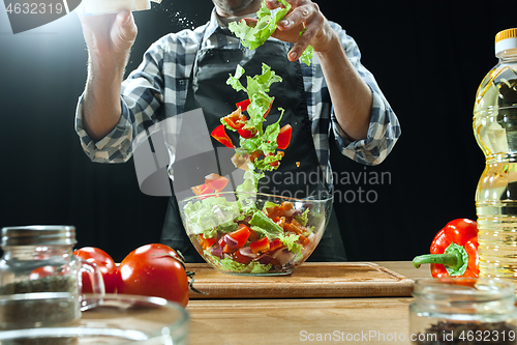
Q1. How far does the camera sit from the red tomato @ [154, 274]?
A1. Roughly 63.4 centimeters.

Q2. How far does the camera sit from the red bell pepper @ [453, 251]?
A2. Roughly 81.3 centimeters.

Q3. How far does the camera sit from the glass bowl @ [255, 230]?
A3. Roughly 80.3 centimeters.

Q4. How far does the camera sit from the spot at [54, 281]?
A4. Roughly 52.0 centimeters.

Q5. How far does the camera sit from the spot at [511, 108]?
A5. Roughly 76.5 centimeters.

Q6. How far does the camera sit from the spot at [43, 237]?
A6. Roughly 50.9 centimeters.

